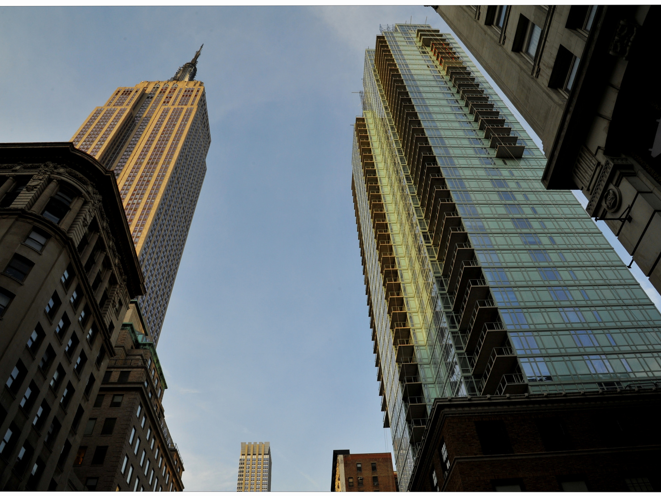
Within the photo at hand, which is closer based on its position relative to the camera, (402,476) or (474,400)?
(474,400)

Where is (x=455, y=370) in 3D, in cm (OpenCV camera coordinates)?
(1112, 1089, 4416)

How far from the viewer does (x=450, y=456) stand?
31.8m

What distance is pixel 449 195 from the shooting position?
57184 millimetres

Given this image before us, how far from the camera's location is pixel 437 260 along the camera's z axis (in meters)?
55.7

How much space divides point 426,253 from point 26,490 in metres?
42.2

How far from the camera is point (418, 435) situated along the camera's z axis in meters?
47.3

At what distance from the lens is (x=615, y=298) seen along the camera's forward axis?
44886 mm

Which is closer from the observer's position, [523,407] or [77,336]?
[523,407]

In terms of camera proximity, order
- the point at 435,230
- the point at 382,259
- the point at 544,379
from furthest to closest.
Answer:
the point at 382,259
the point at 435,230
the point at 544,379

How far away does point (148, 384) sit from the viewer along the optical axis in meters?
67.1

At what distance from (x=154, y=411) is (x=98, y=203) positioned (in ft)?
106

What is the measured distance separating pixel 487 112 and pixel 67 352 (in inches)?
2403

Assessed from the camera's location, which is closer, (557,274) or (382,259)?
(557,274)

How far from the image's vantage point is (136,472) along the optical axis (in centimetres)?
5625

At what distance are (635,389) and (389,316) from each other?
32.5m

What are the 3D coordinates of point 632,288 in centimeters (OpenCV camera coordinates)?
(2824, 375, 4610)

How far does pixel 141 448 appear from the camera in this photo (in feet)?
195

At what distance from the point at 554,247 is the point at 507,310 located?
1219 cm

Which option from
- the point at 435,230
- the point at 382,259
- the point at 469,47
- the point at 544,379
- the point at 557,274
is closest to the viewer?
the point at 469,47

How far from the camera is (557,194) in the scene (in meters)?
58.2

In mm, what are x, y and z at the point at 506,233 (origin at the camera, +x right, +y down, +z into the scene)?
(18508, -1517, 51854)

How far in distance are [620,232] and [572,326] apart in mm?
25940
